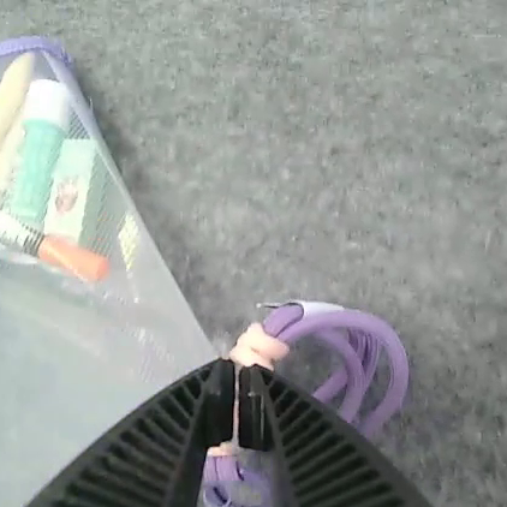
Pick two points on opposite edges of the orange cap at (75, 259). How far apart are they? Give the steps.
Actual span: about 3.1 cm
Opposite edges: (40, 244), (107, 273)
Span in pixels = sqrt((107 - 40)^2 + (273 - 244)^2) = 73 px
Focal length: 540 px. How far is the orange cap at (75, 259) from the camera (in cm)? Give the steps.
Distance from the camera = focal length * actual span / span in pixels = 540 * 3.1 / 73 = 22.9 cm
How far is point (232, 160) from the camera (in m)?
0.255
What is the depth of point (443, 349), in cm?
21.8
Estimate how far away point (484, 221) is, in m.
0.243
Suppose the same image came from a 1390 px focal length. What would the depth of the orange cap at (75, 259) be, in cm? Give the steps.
Distance from the camera = focal length * actual span / span in pixels = 1390 * 3.1 / 73 = 59.0 cm
